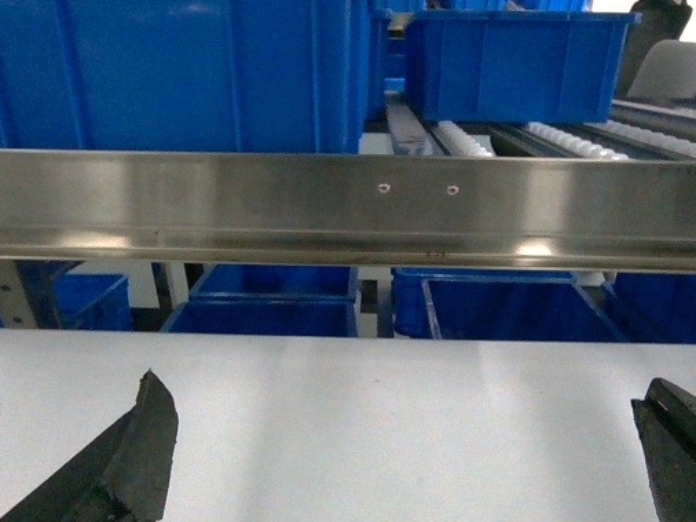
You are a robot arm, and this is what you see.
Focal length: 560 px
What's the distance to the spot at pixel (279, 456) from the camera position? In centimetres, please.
42.2 cm
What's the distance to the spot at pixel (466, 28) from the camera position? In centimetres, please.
88.4 cm
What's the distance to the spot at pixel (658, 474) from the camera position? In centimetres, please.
9.1 cm
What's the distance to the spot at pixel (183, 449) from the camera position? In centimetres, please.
43.1 cm
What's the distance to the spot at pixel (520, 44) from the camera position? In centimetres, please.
89.3 cm
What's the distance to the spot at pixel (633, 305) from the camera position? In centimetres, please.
104.2 cm
